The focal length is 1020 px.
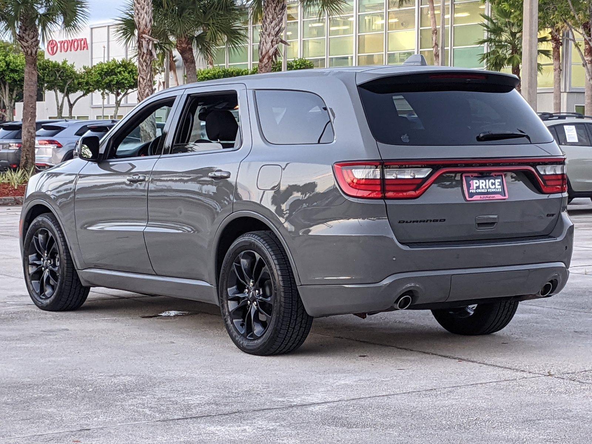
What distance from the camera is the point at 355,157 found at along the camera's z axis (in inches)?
222

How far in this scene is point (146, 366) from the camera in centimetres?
590

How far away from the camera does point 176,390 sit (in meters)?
5.30

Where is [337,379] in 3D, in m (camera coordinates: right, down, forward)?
(0.23, 0.86, 5.55)

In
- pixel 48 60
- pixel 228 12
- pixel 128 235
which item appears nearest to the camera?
pixel 128 235

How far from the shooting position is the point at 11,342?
6660 millimetres

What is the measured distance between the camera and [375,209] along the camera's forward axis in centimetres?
559

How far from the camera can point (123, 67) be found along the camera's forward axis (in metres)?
68.9

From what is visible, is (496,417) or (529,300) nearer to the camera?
(496,417)

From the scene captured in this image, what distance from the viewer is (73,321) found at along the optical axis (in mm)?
7566

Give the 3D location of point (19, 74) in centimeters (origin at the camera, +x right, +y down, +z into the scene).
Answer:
(-1689, -904, 6241)

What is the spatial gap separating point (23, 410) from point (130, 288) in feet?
8.20

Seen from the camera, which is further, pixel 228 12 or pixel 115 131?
pixel 228 12

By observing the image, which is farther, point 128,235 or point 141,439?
point 128,235

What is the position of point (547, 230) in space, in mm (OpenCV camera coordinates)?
(1524, 53, 6184)

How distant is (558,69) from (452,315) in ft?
126

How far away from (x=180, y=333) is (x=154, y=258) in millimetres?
558

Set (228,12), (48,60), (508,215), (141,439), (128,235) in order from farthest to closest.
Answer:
(48,60)
(228,12)
(128,235)
(508,215)
(141,439)

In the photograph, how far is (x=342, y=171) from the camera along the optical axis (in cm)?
566

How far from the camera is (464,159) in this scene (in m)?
5.82

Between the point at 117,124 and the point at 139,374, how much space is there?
2.53 m

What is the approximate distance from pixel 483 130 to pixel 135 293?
3664 mm

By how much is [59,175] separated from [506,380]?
4.03 metres
